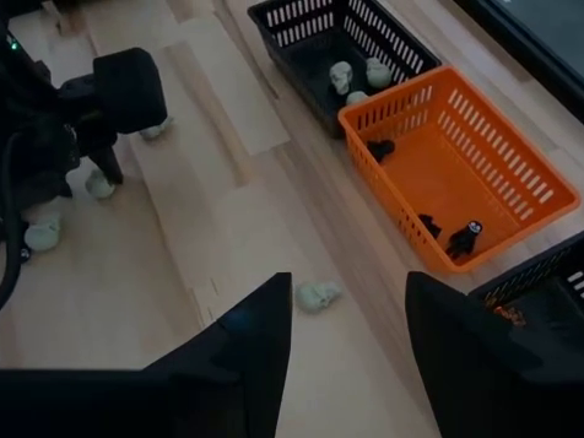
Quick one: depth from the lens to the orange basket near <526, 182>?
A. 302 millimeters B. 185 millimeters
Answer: A. 302 millimeters
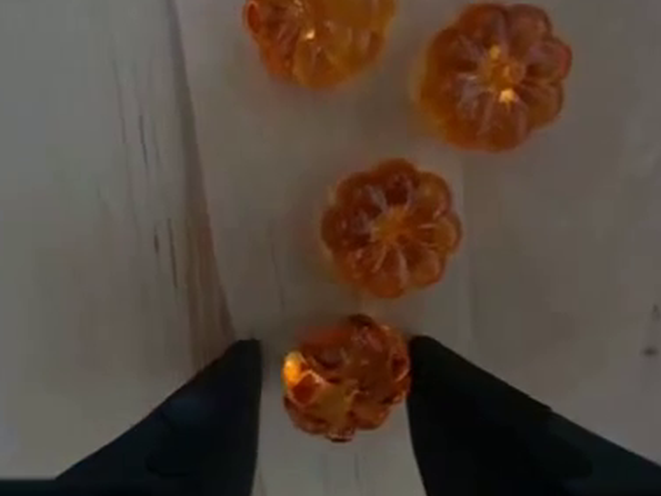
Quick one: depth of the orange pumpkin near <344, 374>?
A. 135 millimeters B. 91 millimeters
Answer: B. 91 millimeters
